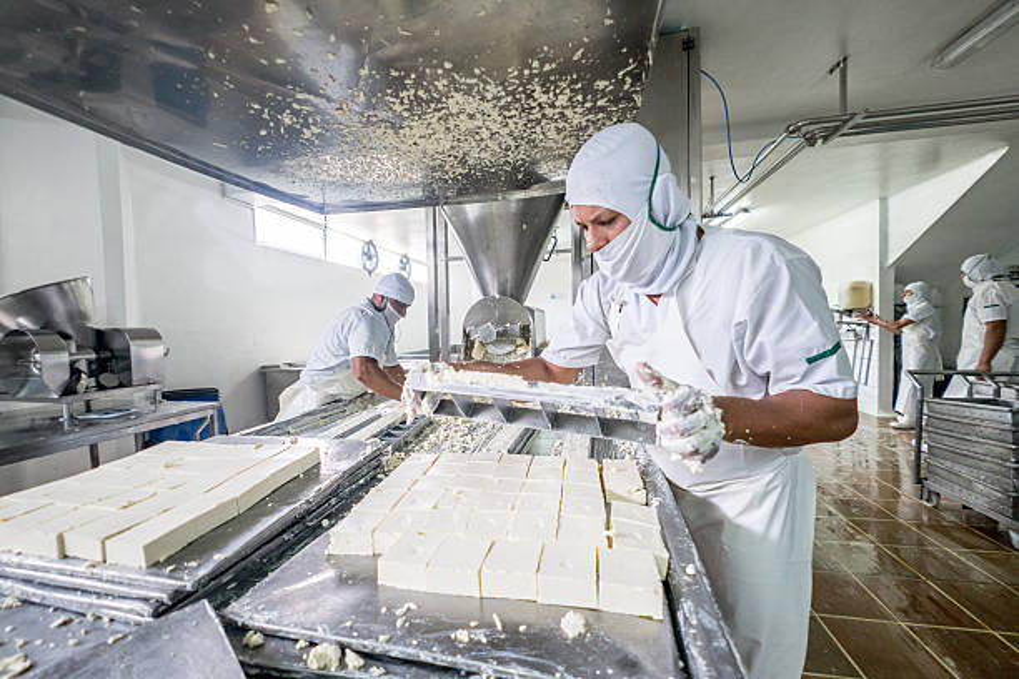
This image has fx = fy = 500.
The white face mask seen at (636, 253) lies at roughly 36 in from the camera.
The white hairnet seen at (640, 202) has a depth from the camera of 35 in.
Along the camera's viewing axis, point (793, 413) is 31 in out.
Point (750, 258) sits 35 in from the camera.
The distance from the camera to point (723, 303) is 36 in.
Measured in 3D, the distance from point (793, 413) to the white hairnet seen at (640, 202) is 17 in.
Relative to the camera, point (768, 332) sits at a depth of 33 in.
